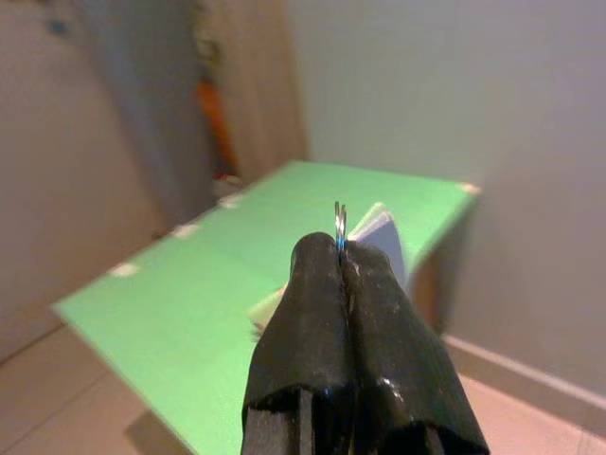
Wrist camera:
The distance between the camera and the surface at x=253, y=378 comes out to 0.06 meters.
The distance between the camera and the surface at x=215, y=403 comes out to 0.40 meters.
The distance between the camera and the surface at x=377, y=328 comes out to 0.06 meters.
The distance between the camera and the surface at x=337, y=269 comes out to 0.08 meters.
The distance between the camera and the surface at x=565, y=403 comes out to 0.76 meters.
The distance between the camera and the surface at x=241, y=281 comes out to 0.57 meters.
